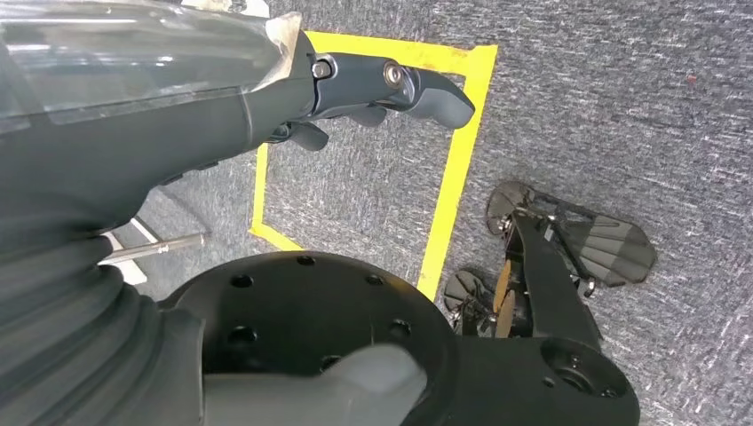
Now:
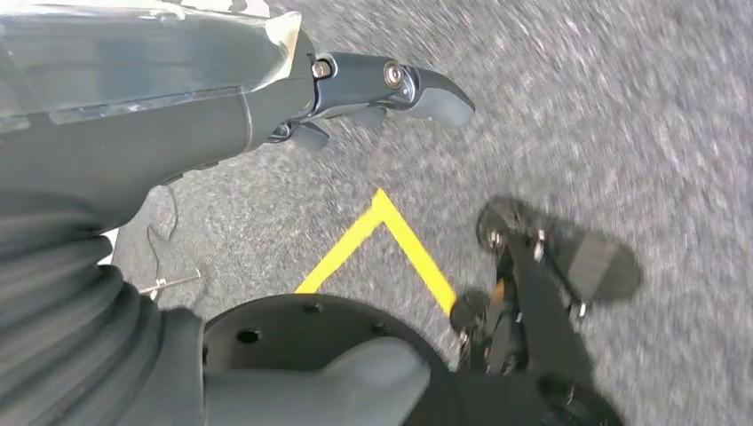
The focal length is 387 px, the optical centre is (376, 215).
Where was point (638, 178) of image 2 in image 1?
[652, 158]
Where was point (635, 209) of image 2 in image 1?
[648, 190]
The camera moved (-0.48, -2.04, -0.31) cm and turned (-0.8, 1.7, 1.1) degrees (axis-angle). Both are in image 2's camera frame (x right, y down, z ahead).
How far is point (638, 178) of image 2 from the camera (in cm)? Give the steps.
Match in image 1: (652, 158)
Lens distortion: small
With the camera's turn undone = (652, 158) rotated by (0.8, -1.7, -1.1) degrees = (634, 149)
Shift in y = 149 − 178 = -29 px
Pixels from centre = 149 − 215 = -66 px
Depth = (focal length × move down − pixels from centre × move ahead) / shift = (387 × (-2.04) − (-66) × (-0.31)) / (-29) = (-789.48 − 20.46) / (-29) = -809.94 / (-29) = 27.9 cm
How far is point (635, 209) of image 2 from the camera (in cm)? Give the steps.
Match in image 1: (648, 190)
Lens distortion: small
With the camera's turn undone = (648, 190) rotated by (0.8, -1.7, -1.1) degrees = (631, 180)
Shift in y = 180 − 209 = -29 px
Pixels from centre = 180 − 215 = -35 px
Depth = (focal length × move down − pixels from centre × move ahead) / shift = (387 × (-2.04) − (-35) × (-0.31)) / (-29) = (-789.48 − 10.85) / (-29) = -800.33 / (-29) = 27.6 cm
